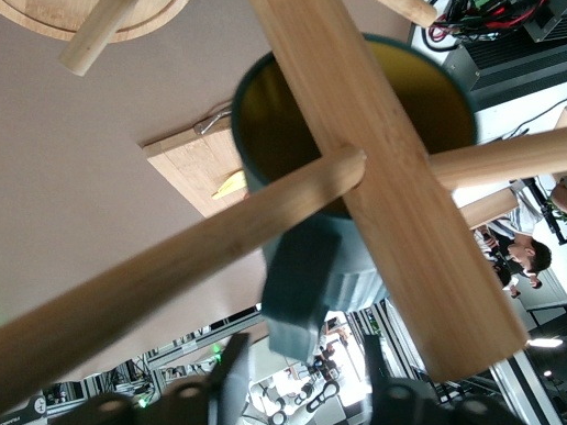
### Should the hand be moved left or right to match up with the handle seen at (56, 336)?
left

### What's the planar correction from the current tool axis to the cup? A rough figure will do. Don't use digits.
one centimetre right and five centimetres up

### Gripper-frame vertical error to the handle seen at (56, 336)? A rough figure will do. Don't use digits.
five centimetres up

